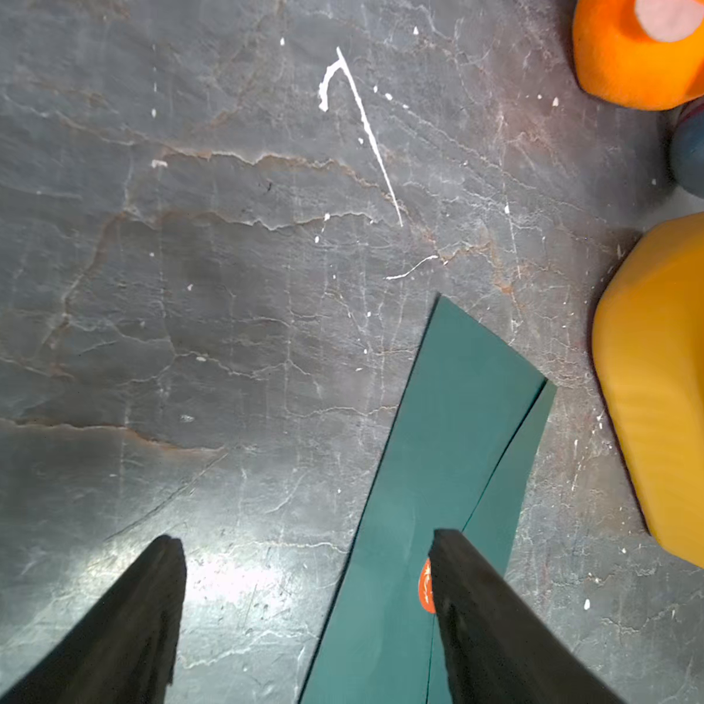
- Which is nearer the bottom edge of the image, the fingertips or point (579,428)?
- The fingertips are nearer the bottom of the image than point (579,428).
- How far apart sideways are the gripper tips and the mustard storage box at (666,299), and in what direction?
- Roughly 19.2 centimetres to the right.
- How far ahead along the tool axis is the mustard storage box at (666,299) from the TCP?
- 13.3 centimetres ahead.
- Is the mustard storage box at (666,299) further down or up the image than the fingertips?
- The mustard storage box at (666,299) is further up in the image.
